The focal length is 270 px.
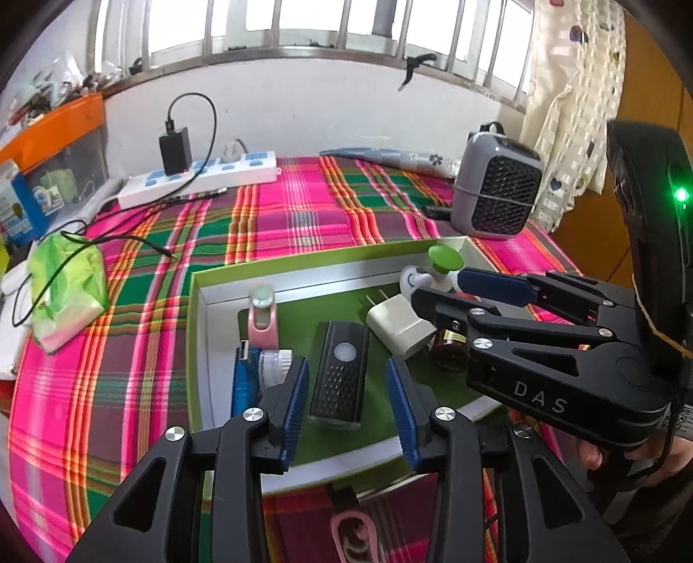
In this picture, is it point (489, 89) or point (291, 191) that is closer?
point (291, 191)

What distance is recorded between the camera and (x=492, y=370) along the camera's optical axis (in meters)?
0.081

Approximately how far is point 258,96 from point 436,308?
1.776 ft

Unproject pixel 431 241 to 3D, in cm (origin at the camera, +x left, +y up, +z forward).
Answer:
(-7.5, 4.7, 22.2)

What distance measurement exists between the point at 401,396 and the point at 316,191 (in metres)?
0.308

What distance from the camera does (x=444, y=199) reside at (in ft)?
1.206

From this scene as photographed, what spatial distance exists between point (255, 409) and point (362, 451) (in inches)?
3.31

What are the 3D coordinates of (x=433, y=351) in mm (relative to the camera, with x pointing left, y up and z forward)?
(-58, -38, 167)

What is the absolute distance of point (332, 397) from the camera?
0.437 ft

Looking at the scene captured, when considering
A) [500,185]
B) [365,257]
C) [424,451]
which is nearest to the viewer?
[424,451]

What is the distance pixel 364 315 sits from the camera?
20.0 centimetres

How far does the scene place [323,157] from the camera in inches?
16.92

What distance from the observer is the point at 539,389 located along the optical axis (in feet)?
0.214

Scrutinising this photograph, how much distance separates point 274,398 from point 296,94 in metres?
0.567

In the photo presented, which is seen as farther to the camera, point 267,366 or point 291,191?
point 291,191

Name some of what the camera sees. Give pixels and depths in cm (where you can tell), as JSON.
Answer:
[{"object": "pink hook", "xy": [351, 537]}, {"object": "green-lined shallow box", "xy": [302, 264], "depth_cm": 19.4}, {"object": "green tissue pack", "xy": [65, 290]}, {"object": "pink clip", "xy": [263, 320], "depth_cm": 16.4}, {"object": "white round cap", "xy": [272, 368], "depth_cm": 13.6}, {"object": "blue USB stick", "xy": [243, 381], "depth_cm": 13.2}]

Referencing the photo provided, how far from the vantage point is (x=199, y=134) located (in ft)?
1.386

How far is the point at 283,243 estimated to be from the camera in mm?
250
